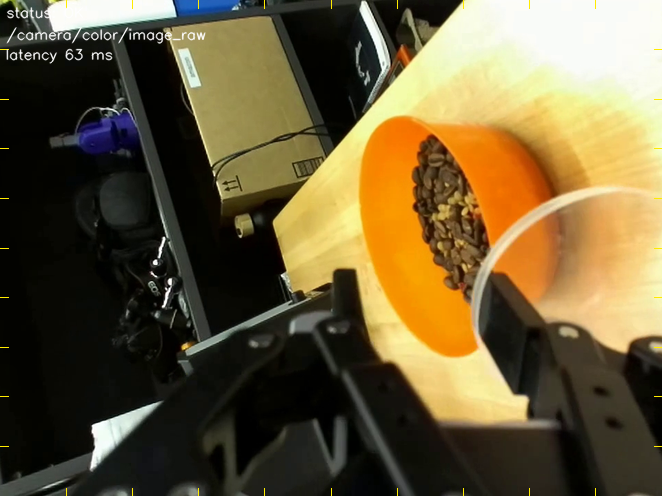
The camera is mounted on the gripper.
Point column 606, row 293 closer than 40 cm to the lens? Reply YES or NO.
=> YES
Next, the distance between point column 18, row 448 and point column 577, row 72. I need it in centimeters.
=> 112.6
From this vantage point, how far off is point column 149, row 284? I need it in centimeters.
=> 107.8
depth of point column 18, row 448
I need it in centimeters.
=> 96.3
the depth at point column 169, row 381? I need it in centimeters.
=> 111.3
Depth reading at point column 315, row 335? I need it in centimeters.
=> 12.1
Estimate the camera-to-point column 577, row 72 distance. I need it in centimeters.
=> 19.3
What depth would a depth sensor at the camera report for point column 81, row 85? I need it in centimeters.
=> 134.9
